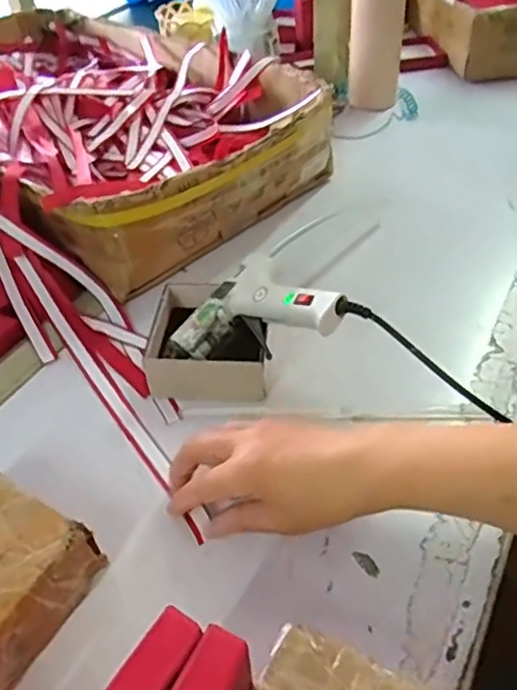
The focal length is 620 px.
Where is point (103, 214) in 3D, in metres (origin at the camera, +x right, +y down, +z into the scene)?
(-0.135, -0.114, 0.537)

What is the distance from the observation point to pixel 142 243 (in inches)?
22.74

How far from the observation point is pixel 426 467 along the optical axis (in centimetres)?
36.3

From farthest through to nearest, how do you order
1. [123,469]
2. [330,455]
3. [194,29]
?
[194,29] > [123,469] > [330,455]

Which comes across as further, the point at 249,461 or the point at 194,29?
the point at 194,29

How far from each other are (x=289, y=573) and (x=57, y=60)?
0.896 meters

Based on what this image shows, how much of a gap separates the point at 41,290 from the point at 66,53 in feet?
1.850

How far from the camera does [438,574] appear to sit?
1.325ft

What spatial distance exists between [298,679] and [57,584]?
15.2 cm

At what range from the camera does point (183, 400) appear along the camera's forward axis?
520 mm

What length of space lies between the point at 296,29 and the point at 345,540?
897 mm

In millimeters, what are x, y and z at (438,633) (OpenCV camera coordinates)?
(106, 169, 380)

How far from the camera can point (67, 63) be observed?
38.17 inches

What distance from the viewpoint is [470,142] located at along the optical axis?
0.776 meters

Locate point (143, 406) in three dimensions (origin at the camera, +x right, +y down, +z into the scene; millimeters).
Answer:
(-95, 50, 518)

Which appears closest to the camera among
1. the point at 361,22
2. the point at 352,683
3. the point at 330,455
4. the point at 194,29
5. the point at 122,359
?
the point at 352,683

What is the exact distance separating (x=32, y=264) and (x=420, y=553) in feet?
1.401

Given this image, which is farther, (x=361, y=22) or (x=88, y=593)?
(x=361, y=22)

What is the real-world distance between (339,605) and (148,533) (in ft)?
0.439

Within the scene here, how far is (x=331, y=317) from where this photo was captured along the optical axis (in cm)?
47.2

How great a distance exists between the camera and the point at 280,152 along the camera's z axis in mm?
635

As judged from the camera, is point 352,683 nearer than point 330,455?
Yes

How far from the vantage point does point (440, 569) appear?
40.6 centimetres
